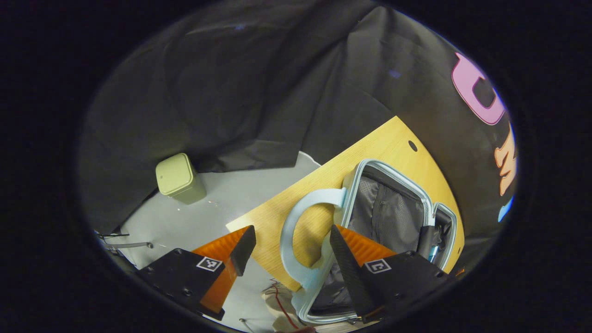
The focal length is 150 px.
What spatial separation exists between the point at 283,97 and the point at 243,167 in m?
0.567

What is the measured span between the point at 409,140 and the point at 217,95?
71.0 cm

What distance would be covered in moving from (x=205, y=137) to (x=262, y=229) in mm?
548

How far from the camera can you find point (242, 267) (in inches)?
3.43

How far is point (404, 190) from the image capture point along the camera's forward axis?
22.4 cm

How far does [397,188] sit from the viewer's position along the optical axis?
224 millimetres

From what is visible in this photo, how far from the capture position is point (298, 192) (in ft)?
0.723

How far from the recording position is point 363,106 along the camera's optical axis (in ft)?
2.003

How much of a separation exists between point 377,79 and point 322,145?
63.2 centimetres

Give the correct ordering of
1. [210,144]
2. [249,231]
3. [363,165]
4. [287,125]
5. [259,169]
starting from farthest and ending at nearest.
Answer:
1. [259,169]
2. [287,125]
3. [210,144]
4. [363,165]
5. [249,231]

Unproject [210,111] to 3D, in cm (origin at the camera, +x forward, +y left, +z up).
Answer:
(42.5, 30.4, 23.2)

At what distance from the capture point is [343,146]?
89.1 centimetres

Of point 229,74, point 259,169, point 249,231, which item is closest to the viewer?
point 249,231

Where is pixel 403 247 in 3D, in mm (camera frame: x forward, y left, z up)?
(184, -198, -164)

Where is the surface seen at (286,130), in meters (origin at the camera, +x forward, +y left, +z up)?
(0.801, 0.052, 0.246)

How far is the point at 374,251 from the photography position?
81mm

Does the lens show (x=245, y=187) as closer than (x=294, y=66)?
No

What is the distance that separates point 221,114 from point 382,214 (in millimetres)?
594

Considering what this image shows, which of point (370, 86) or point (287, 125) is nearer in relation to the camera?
point (370, 86)

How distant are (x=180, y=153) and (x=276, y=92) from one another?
0.559m

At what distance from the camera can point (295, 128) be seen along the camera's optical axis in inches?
32.03

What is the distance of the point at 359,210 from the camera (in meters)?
0.204

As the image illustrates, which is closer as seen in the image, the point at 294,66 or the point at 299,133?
the point at 294,66
